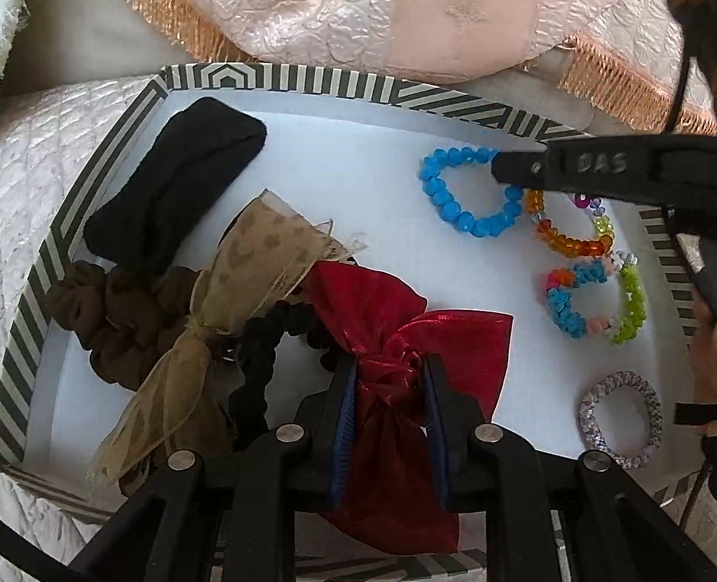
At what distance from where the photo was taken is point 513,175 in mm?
167

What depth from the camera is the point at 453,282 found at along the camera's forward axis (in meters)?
0.161

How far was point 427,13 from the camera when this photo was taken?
18.0 cm

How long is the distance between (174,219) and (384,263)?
9.3 centimetres

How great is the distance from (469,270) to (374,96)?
4.61 inches

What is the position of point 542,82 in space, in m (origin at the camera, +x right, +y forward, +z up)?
(0.148, 0.228, 0.172)

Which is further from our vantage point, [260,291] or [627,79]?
[627,79]

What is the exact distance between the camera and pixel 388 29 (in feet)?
0.631

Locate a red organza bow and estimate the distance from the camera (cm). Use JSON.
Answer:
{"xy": [385, 320], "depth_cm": 12.5}

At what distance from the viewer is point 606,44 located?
0.583 feet

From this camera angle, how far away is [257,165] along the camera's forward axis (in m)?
0.179

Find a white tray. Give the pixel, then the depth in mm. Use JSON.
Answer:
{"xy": [332, 156], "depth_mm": 188}

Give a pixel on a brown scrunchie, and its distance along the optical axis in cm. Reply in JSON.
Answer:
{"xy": [118, 313], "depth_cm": 11.0}

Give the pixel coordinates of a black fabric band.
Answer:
(181, 186)

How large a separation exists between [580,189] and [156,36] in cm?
34.8

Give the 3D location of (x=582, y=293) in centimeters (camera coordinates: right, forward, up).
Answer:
(12.3, 16.9, -0.3)

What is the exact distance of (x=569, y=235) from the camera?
188mm

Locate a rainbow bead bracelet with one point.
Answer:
[570, 244]

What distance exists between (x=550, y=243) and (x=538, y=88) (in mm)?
157

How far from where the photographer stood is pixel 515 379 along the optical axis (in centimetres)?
14.3

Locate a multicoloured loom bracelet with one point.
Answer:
[589, 302]

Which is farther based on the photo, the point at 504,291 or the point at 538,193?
the point at 538,193

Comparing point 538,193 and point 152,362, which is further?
point 538,193
